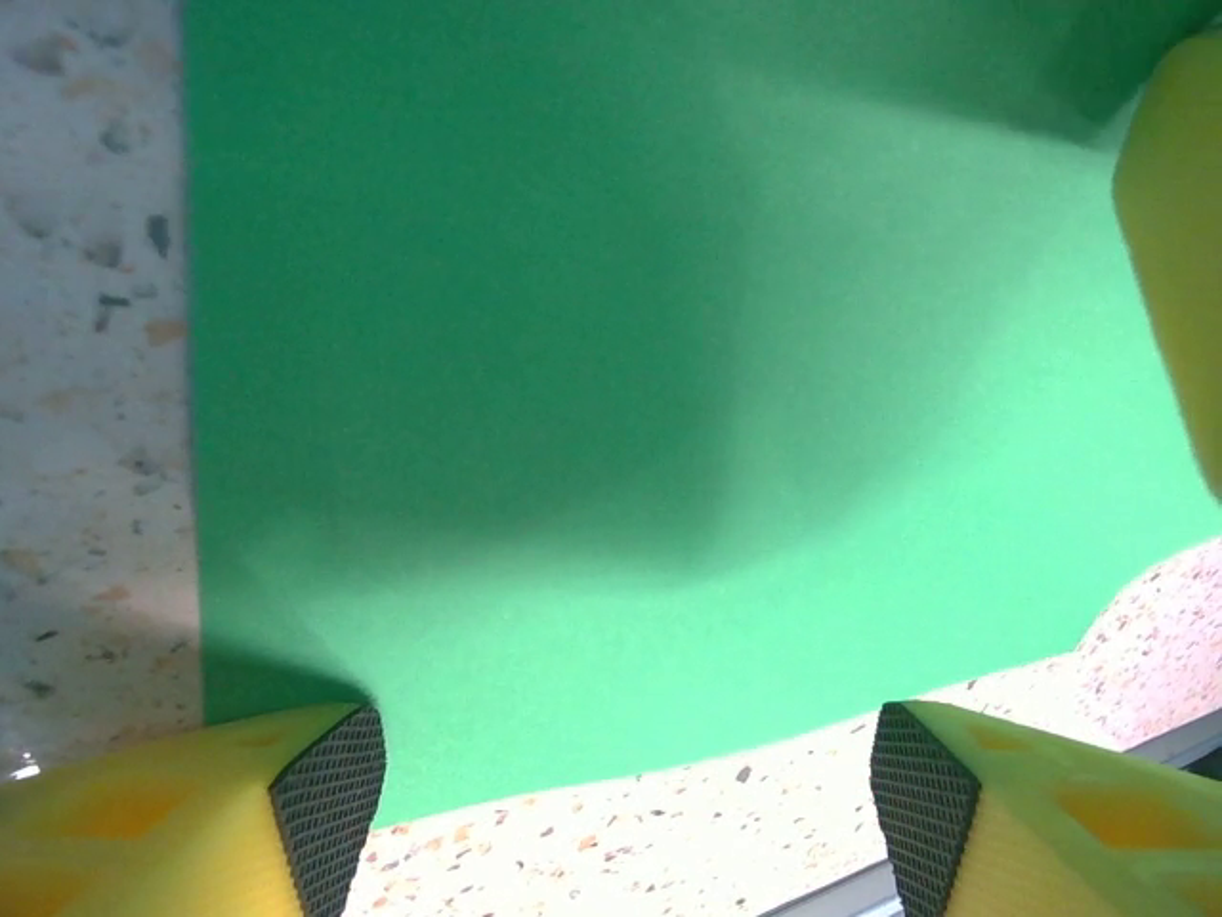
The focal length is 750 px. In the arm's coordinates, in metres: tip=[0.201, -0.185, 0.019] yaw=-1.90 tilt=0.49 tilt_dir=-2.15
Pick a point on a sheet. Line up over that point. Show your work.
Sheet: pixel (631, 383)
Spot straight below the gripper: (578, 658)
Error right in the image ≈ 0.007 m
Error up in the image ≈ 0.041 m
Image right, in the arm's axes = (cos(yaw), sin(yaw)) = (cos(-1.90), sin(-1.90)) = (-0.323, -0.946)
Image up, in the arm's axes = (-sin(yaw), cos(yaw)) = (0.946, -0.323)
Move = error right · image right + error up · image up = 0.007 · (-0.323, -0.946) + 0.041 · (0.946, -0.323) = (0.037, -0.020) m
New position = tip + move = (0.201, -0.185) + (0.037, -0.020) = (0.238, -0.205) m
Distance to move = √(0.037² + (-0.020)²) = 0.042 m
Lined up before moving (within 0.02 m)? 0.042 ≥ 0.02, so no
